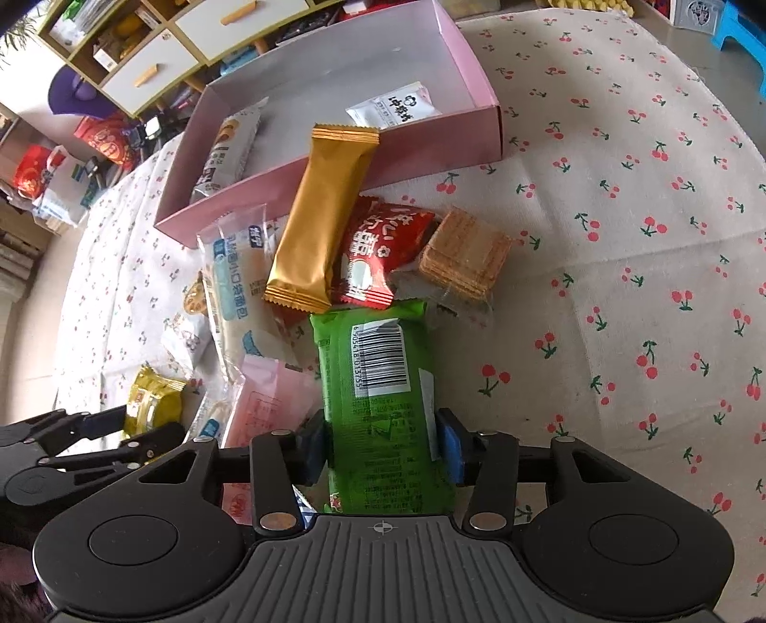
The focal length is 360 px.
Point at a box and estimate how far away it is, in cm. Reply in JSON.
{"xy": [357, 59], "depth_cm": 27.1}
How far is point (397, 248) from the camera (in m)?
0.17
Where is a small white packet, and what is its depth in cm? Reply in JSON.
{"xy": [405, 104], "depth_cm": 20.9}
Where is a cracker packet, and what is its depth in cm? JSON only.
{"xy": [376, 362], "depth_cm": 12.4}
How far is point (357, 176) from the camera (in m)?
0.17
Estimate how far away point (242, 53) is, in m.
0.80
